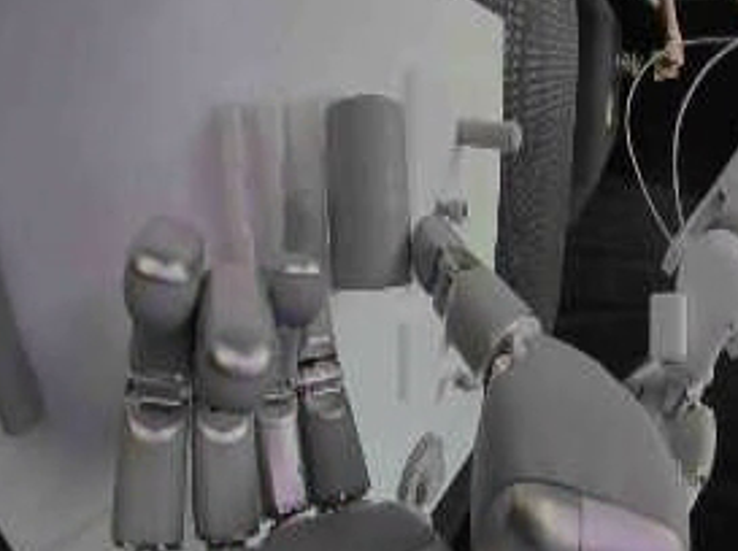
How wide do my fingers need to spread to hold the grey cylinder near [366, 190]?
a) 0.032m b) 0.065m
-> a) 0.032m
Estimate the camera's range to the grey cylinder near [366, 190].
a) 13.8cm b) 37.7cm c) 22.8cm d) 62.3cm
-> a) 13.8cm
